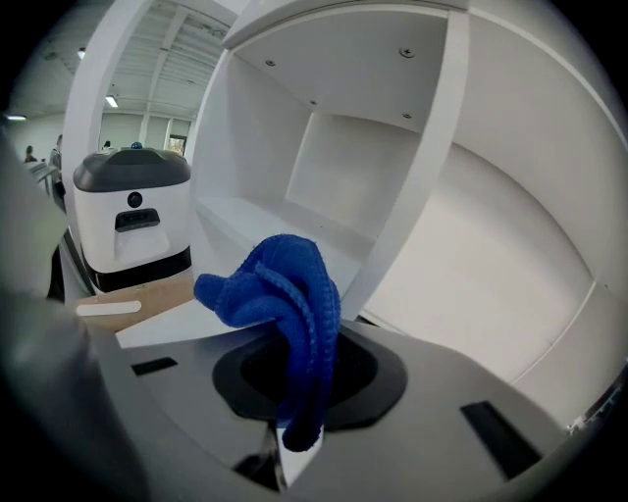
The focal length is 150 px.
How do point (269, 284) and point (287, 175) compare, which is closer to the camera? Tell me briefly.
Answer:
Between point (269, 284) and point (287, 175), the one closer to the camera is point (269, 284).
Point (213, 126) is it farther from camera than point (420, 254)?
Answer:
no
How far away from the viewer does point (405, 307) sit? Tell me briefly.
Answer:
From the lens, point (405, 307) is about 0.292 m away.
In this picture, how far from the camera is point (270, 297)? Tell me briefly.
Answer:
Seen from the camera, point (270, 297) lies at a depth of 0.088 m.
